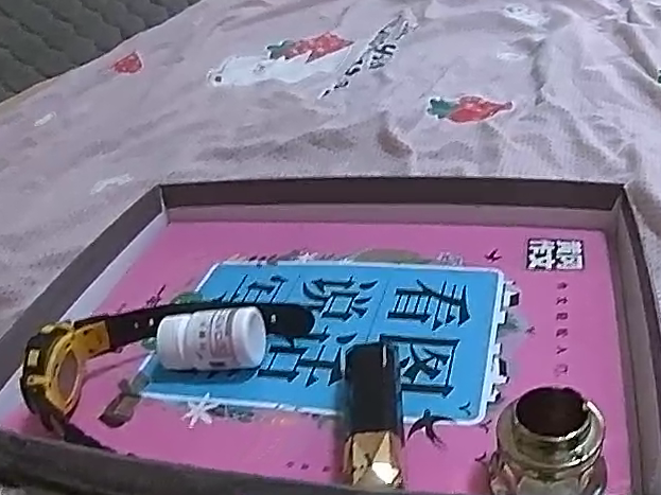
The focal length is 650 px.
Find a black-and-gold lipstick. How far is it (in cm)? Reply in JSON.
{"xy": [371, 410], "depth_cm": 23.8}
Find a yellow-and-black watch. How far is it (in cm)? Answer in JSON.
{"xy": [55, 364], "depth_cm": 25.5}
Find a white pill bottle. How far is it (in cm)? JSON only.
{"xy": [210, 338], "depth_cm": 27.8}
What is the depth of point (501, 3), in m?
0.775
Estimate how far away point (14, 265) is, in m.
0.382
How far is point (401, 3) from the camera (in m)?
0.805
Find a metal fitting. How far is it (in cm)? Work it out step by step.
Pixel: (546, 441)
Edge pixels: (494, 442), (604, 442)
Size in pixels = 604 - 494 = 110 px
True size ~ 3.7 cm
Depth = focal length * true size / size in pixels = 650 * 3.7 / 110 = 21.9 cm
